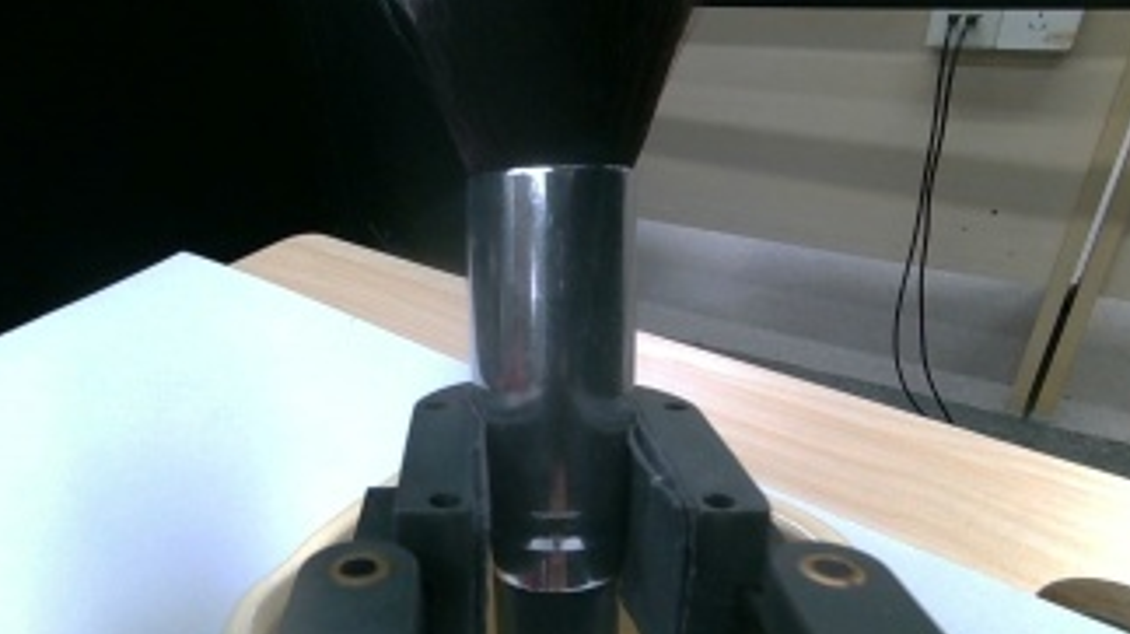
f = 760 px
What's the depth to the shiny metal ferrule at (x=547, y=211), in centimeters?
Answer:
8 cm
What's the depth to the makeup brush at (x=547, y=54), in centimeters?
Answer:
8 cm
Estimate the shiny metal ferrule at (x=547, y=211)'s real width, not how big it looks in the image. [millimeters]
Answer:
18 mm
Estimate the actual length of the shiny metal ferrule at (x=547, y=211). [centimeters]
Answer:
5 cm
